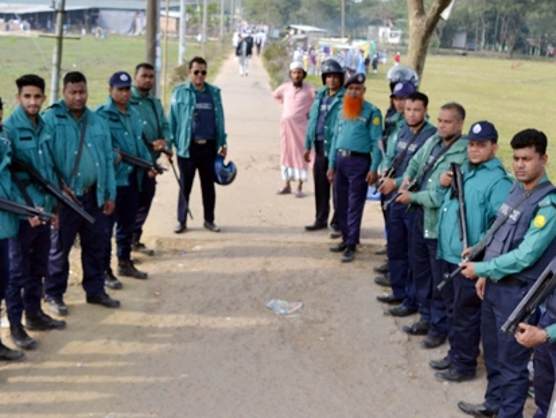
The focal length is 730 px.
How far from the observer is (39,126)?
17.9ft

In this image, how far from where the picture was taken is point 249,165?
1263 cm

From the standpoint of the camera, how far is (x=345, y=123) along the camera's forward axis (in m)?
7.52

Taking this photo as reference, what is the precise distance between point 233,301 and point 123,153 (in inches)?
66.5

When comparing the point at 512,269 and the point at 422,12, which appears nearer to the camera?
the point at 512,269

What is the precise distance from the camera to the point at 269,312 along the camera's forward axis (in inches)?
248

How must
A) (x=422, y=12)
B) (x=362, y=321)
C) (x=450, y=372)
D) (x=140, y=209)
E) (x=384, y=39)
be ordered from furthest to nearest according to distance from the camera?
1. (x=384, y=39)
2. (x=422, y=12)
3. (x=140, y=209)
4. (x=362, y=321)
5. (x=450, y=372)

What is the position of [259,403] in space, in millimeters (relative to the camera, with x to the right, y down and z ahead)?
(-120, 1232, 4650)

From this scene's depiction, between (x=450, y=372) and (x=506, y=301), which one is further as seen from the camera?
(x=450, y=372)

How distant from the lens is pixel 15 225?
16.3 feet

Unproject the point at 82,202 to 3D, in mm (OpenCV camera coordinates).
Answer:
(-1627, -51, 6053)

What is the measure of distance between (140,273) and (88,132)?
5.51 ft

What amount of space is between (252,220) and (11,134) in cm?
433

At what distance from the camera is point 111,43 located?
54411 millimetres

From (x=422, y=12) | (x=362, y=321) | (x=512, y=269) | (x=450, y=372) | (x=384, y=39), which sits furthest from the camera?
(x=384, y=39)

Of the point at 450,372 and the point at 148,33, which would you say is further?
the point at 148,33

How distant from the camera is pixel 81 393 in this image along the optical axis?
4685 millimetres

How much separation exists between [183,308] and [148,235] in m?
2.24

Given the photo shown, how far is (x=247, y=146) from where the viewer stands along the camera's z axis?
14400 mm

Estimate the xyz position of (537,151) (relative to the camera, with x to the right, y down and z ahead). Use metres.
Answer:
(1.46, -0.32, 4.11)

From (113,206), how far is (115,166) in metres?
0.56

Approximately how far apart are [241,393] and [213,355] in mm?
650

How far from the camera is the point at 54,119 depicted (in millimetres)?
5675
